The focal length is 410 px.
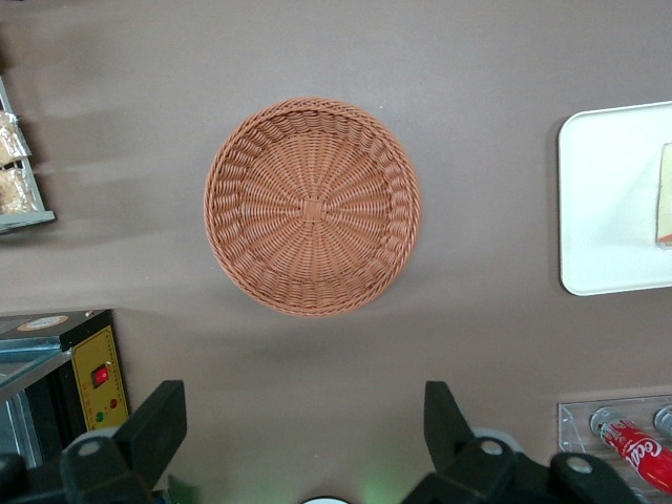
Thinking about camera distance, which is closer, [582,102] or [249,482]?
[582,102]

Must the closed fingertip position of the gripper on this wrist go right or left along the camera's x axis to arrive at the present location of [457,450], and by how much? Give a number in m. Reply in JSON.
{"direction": "right", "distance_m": 0.045}

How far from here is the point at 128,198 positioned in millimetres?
602

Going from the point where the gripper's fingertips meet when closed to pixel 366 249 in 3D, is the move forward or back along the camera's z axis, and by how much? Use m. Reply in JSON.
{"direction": "forward", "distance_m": 0.431}

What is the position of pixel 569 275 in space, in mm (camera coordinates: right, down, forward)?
(345, 27, 606)

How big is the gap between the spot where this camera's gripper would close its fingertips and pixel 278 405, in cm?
53.7

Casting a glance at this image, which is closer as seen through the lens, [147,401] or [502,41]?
[147,401]

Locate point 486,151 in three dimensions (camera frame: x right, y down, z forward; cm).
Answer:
(21.0, -15.1, 57.8)

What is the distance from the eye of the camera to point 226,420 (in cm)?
66.6

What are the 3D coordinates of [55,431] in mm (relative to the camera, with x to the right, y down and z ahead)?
(-369, 226, 527)

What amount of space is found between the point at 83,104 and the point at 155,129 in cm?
10.8

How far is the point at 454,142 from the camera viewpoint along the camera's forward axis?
0.58m

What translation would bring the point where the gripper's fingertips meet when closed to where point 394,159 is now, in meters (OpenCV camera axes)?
(0.085, -0.183, 0.376)

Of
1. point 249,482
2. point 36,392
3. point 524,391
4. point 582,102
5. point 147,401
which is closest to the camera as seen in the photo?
point 147,401

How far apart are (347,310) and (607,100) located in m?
0.46

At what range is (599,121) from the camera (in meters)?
0.56

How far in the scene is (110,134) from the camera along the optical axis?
0.58 m

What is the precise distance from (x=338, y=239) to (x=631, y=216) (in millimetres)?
428

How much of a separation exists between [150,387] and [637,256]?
2.561 feet

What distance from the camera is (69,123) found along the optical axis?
0.58 m

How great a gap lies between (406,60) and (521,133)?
19.1 centimetres

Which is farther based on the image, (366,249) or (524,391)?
(524,391)

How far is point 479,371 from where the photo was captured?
64.0 cm

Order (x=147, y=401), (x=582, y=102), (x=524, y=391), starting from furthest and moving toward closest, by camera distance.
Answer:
1. (x=524, y=391)
2. (x=582, y=102)
3. (x=147, y=401)

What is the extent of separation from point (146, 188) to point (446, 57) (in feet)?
1.53

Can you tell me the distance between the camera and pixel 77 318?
0.59 metres

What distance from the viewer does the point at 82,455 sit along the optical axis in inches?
3.99
